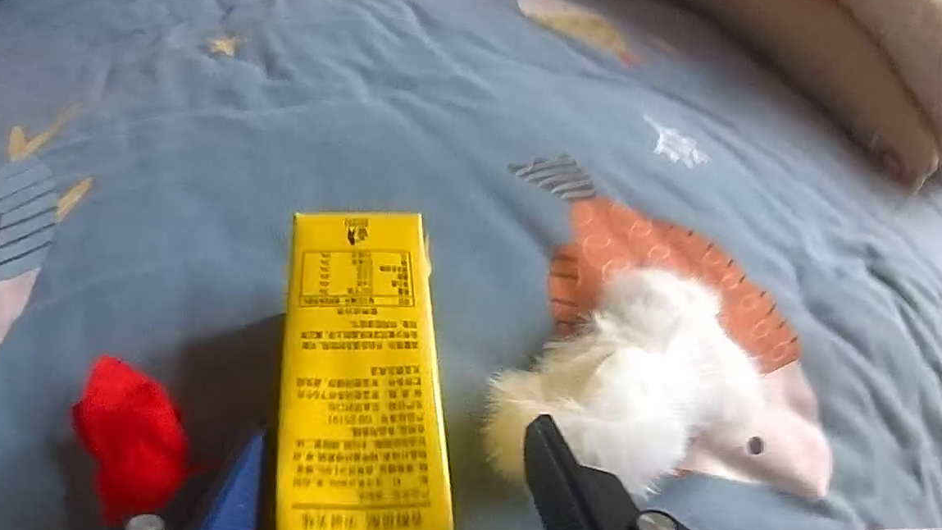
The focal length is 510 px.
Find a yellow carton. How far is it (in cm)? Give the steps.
Pixel: (361, 434)
Opposite edges: (270, 441), (445, 430)
Span in pixels = sqrt((445 - 270)^2 + (441 - 430)^2) = 175 px
True span ≈ 3.9 cm
Depth = focal length * true span / span in pixels = 510 * 3.9 / 175 = 11.4 cm
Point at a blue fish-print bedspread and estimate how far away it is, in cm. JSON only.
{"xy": [315, 98], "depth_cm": 28.8}
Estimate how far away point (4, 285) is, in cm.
18.1
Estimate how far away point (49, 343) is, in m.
0.167
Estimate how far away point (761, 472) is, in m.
0.154
